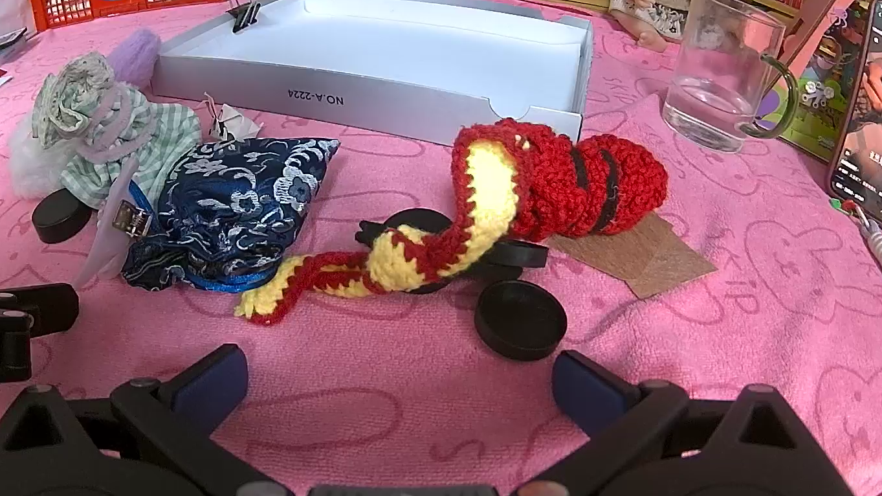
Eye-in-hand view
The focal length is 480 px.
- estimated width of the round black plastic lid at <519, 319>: 3 cm.
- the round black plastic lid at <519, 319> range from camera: 17 cm.
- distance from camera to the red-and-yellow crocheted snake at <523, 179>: 15 cm.
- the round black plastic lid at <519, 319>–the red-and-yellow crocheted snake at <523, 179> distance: 5 cm.
